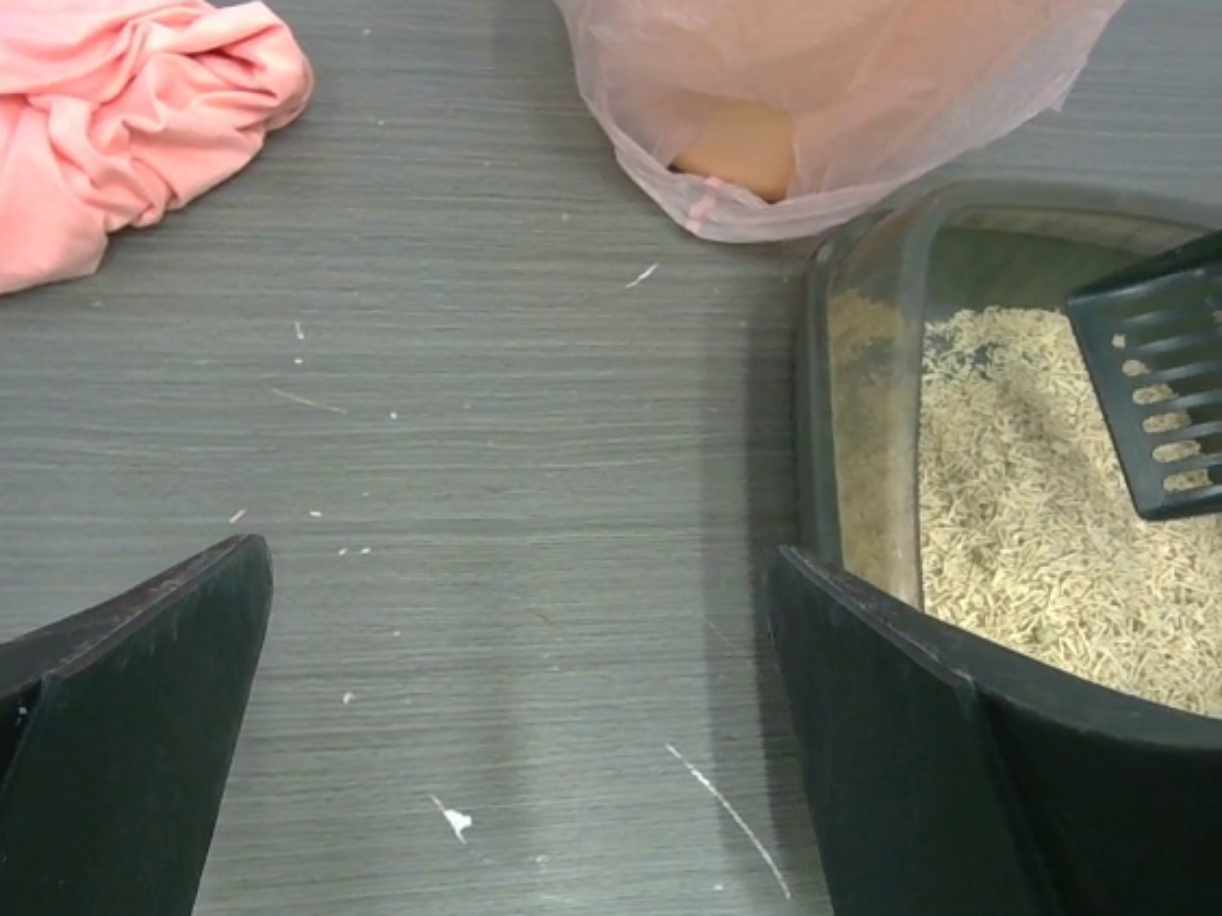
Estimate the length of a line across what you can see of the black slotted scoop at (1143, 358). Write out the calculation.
Physical size ≈ 9.7 cm
Opposite edges: (1143, 261), (1143, 517)
Apparent size = 517 - 261 = 256 px
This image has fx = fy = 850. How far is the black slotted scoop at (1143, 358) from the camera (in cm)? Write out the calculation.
Distance from the camera = focal length × physical size / apparent size = 850 × 9.7 / 256 = 32.2 cm
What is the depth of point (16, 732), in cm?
7.6
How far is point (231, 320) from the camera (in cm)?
42.6
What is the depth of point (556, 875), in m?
0.348
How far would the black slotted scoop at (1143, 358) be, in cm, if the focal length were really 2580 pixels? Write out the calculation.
Distance from the camera = focal length × physical size / apparent size = 2580 × 9.7 / 256 = 97.8 cm
